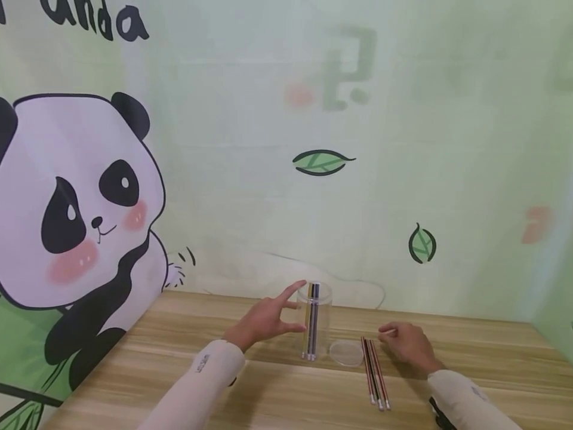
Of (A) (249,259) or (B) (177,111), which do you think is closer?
(B) (177,111)

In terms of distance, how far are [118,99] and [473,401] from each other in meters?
0.83

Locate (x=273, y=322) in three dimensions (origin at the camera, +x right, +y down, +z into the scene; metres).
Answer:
(-0.027, 0.232, 0.598)

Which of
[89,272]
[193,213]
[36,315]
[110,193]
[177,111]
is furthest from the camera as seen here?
[193,213]

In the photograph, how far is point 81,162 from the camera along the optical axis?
0.55m

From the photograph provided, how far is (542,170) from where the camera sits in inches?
27.22

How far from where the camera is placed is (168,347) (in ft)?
2.26

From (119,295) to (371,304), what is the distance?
64.4cm

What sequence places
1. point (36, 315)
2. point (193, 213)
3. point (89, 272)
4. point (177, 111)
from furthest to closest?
point (193, 213)
point (177, 111)
point (89, 272)
point (36, 315)

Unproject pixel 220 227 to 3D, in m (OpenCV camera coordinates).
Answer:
(-0.175, 0.035, 0.814)

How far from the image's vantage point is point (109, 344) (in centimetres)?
68.1

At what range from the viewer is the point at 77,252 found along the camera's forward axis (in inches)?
19.95

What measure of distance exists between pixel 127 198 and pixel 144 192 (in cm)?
7.5

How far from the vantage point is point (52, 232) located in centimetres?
44.4

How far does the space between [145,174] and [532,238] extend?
92.4 centimetres

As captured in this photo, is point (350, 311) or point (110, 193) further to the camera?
point (350, 311)

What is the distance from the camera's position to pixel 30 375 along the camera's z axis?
0.47 m

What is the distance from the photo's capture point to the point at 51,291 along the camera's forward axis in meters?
0.47

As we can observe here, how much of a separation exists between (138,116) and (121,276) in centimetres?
40.6

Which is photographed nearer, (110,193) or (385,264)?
(110,193)

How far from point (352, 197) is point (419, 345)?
1.225ft

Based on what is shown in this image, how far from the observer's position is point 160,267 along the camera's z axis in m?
0.87

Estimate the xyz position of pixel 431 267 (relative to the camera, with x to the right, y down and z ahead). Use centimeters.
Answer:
(36.6, 14.9, 80.9)
